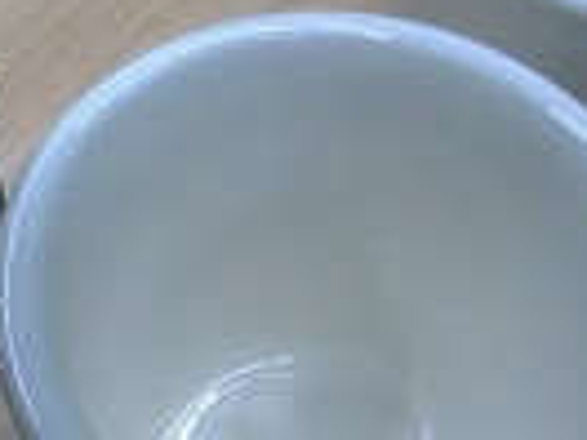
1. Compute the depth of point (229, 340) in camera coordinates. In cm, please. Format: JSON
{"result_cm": 14.1}
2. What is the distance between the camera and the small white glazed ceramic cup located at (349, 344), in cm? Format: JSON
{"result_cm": 14.4}
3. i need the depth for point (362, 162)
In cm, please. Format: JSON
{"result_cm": 11.7}
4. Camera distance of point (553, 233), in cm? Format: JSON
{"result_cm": 10.7}
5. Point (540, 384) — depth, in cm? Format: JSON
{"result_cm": 11.6}
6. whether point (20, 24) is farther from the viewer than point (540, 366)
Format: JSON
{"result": true}
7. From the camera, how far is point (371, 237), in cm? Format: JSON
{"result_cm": 12.6}
